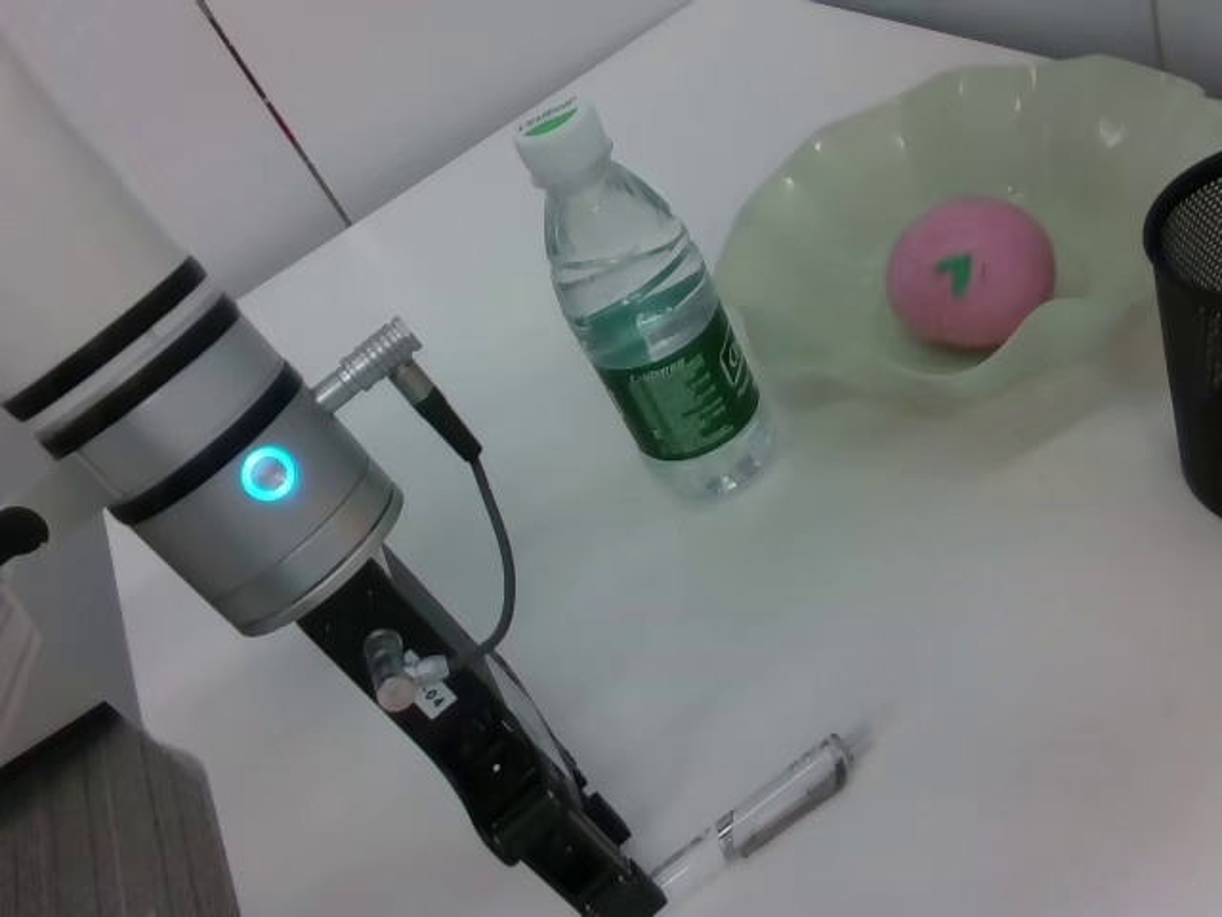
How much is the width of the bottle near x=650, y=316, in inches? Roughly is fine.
2 in.

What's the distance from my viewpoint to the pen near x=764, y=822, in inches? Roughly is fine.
15 in.

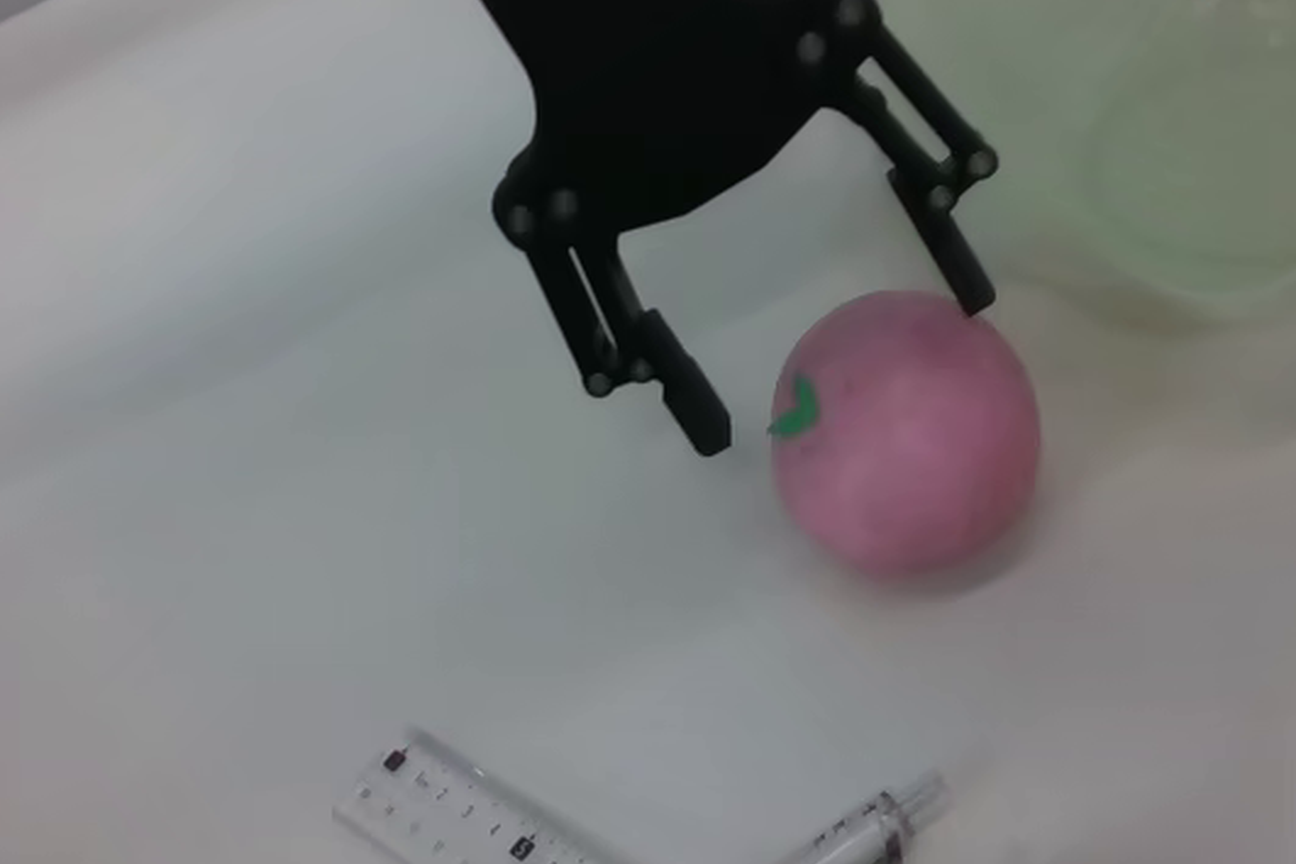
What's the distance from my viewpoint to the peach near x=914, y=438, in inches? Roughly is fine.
13 in.

